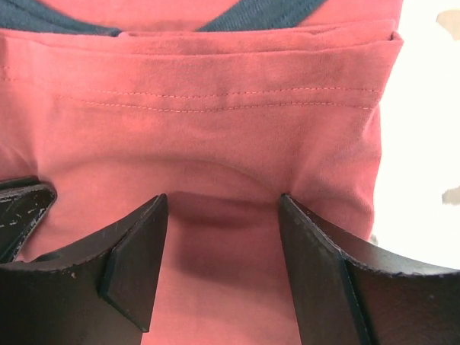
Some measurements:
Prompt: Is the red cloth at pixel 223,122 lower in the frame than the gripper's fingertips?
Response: No.

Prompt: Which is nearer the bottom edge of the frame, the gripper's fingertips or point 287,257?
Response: Point 287,257 is nearer the bottom of the frame than the gripper's fingertips.

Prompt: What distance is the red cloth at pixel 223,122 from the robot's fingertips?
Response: 1.6 inches from the fingertips.

